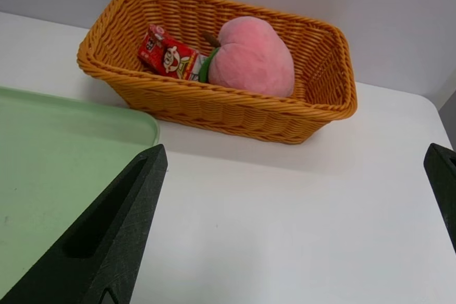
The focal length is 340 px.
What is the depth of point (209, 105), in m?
0.36
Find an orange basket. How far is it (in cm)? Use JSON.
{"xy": [242, 118], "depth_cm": 38.1}
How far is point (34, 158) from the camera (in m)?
0.34
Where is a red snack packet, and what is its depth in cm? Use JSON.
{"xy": [168, 59], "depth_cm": 40.6}
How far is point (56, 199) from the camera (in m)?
0.32
